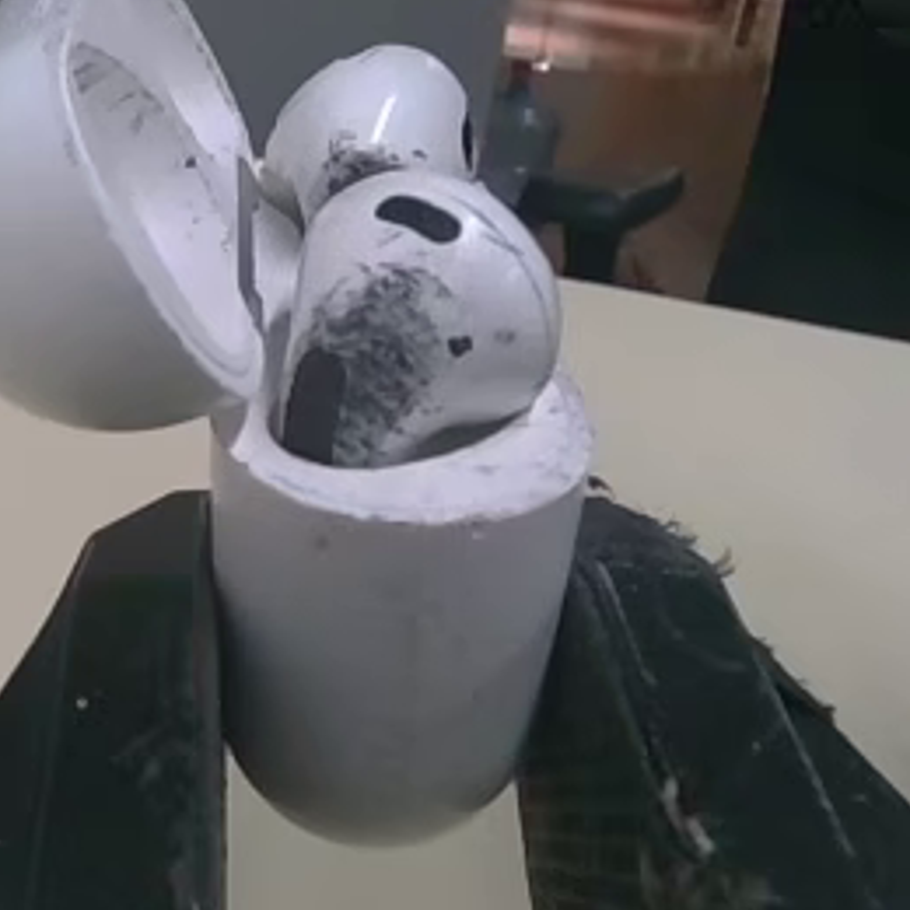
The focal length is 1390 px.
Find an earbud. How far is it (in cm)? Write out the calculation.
Position in the image: (425, 341)
Edges: (405, 459), (450, 179)
Apparent size = sqrt((450 - 405)^2 + (459 - 179)^2) = 284 px
Physical size ≈ 1.4 cm
Depth = focal length * physical size / apparent size = 1390 * 1.4 / 284 = 6.9 cm
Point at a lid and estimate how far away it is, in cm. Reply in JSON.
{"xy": [82, 201], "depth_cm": 6.3}
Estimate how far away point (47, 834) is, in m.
0.06
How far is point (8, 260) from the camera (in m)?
0.07
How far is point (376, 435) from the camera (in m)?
0.07
